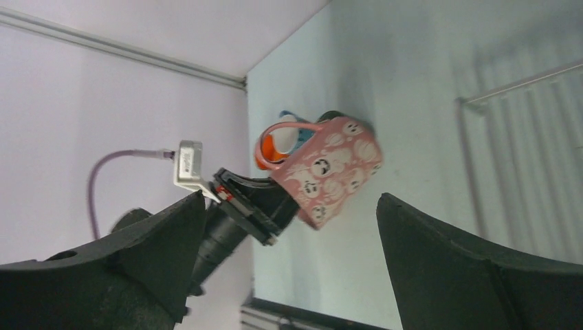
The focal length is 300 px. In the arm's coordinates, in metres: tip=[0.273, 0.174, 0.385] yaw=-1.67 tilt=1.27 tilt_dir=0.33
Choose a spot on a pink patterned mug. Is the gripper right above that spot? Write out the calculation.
Pink patterned mug: at (322, 174)
Spot straight below the gripper: (528, 206)
Error right in the image ≈ -0.113 m
Error up in the image ≈ 0.034 m
Image right, in the arm's axes = (cos(yaw), sin(yaw)) = (cos(-1.67), sin(-1.67)) = (-0.099, -0.995)
Image up, in the arm's axes = (-sin(yaw), cos(yaw)) = (0.995, -0.099)
Move = error right * image right + error up * image up = -0.113 * (-0.099, -0.995) + 0.034 * (0.995, -0.099) = (0.045, 0.109) m
Target = tip + move = (0.273, 0.174) + (0.045, 0.109) = (0.318, 0.283) m
Length of the move = sqrt(0.045^2 + 0.109^2) = 0.118 m
Lined up (within 0.02 m)? 0.118 >= 0.02, so no
